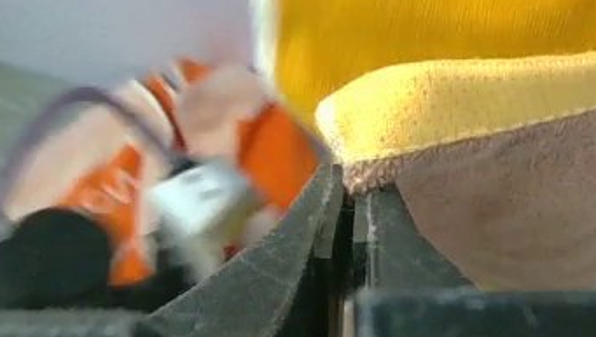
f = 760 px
<question>Checking: how far is the surface at x=215, y=121 from my camera right now? Use millimetres. Use a full sentence.</question>
<answer>The camera's distance to the surface at x=215, y=121 comes out to 660 mm.</answer>
<question>For the log: distance between the surface at x=196, y=299 and the surface at x=109, y=42? Use millimetres. Use a full sentence.</question>
<answer>The direct distance between the surface at x=196, y=299 and the surface at x=109, y=42 works out to 647 mm.</answer>
<question>Which is closer to where the photo was taken from, the surface at x=131, y=238 or the surface at x=378, y=229? Use a full sentence.</question>
<answer>Looking at the surface at x=131, y=238 and the surface at x=378, y=229, the camera sits closer to the surface at x=378, y=229.</answer>
<question>Could you estimate how far the surface at x=65, y=145 is from the camera? Use millimetres. Use a full sentence.</question>
<answer>Judging by eye, the surface at x=65, y=145 is 722 mm from the camera.</answer>
<question>Please compare the surface at x=109, y=42 and the surface at x=196, y=299 and say which is nearer to the camera. Use a full sentence.</question>
<answer>Looking at the surface at x=109, y=42 and the surface at x=196, y=299, what sits nearer the lens is the surface at x=196, y=299.</answer>
